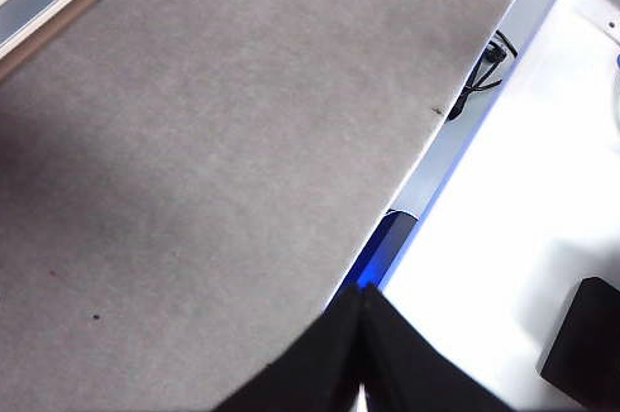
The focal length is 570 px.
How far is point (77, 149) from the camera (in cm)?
36.1
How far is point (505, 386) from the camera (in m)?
0.40
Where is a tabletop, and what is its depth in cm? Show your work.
Position in the image: (225, 135)
Edge pixels: (95, 6), (345, 266)
Size in the image = sqrt((345 - 95)^2 + (266 - 6)^2) = 361 px
True size: about 24.2 cm
Depth = focal length * true size / size in the image = 570 * 24.2 / 361 = 38.2 cm
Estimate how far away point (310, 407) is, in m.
0.08
